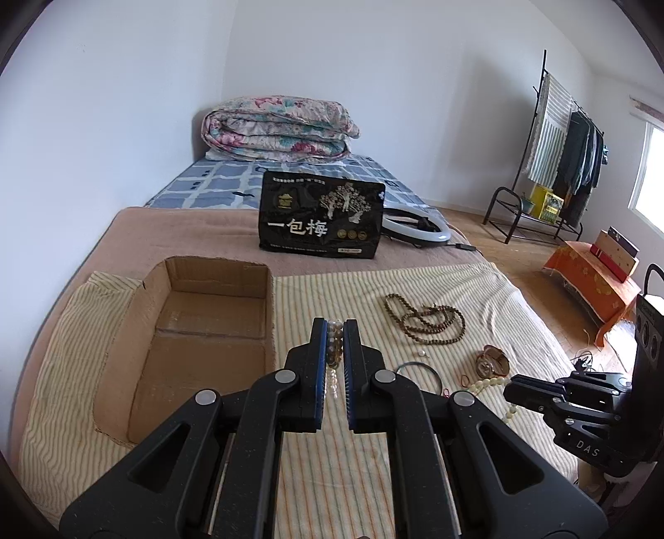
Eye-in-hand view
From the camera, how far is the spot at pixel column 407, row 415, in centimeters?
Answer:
That's 6.0 cm.
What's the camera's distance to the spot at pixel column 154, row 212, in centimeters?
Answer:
Approximately 51.6 cm.
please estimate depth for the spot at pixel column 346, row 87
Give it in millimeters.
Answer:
Its depth is about 1361 mm.
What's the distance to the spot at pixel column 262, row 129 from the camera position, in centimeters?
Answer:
Its depth is about 102.4 cm.
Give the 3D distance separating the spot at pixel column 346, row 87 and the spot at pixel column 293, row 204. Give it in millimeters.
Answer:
1361 mm
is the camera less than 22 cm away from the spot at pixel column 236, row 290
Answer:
No.
